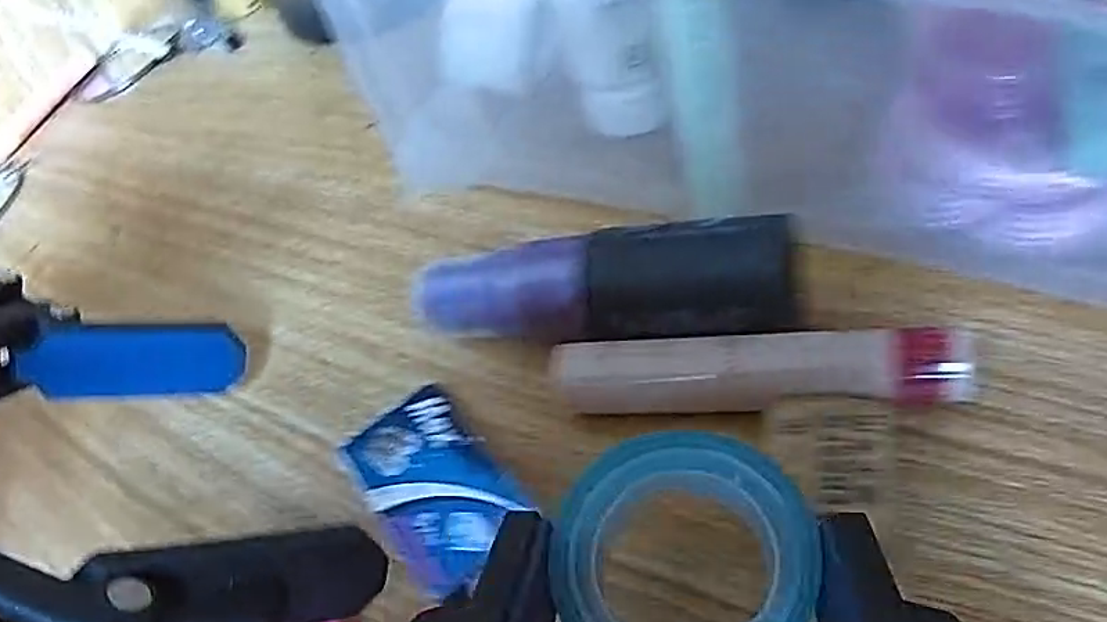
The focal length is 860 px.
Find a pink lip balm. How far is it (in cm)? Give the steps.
Location: (697, 376)
Opposite edges: (552, 380), (974, 364)
Span in pixels = √((974 − 552)² + (380 − 364)²) = 422 px
True span ≈ 8.3 cm
Depth = focal length × true span / span in pixels = 860 × 8.3 / 422 = 16.9 cm
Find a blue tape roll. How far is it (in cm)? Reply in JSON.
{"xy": [721, 470], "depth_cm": 11.9}
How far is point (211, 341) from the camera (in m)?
0.187
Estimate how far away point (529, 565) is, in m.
0.105
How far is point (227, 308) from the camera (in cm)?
22.9
